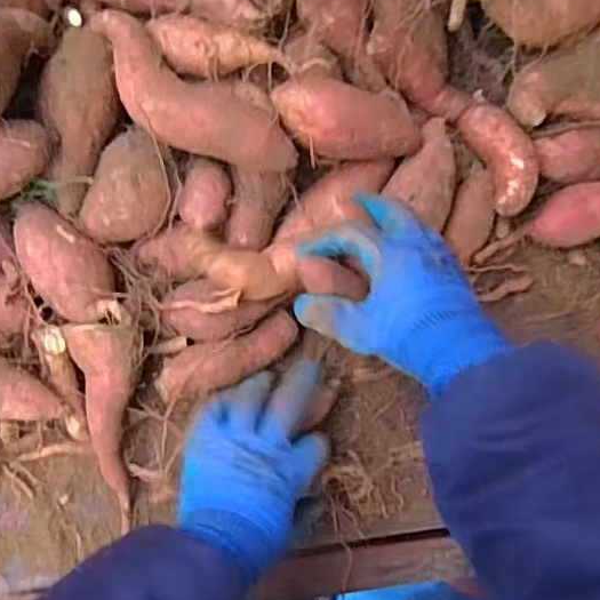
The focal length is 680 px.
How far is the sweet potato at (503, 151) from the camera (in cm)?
55.5
